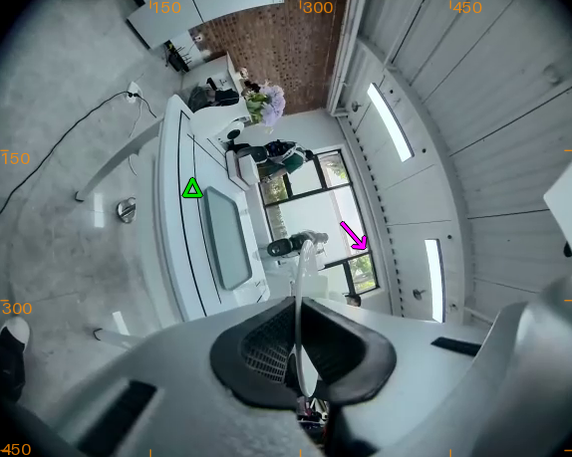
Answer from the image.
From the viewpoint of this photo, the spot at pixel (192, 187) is 0.40 m away.
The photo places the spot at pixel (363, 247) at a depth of 3.31 m.
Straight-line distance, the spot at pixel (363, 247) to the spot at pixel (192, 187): 3.65 m.
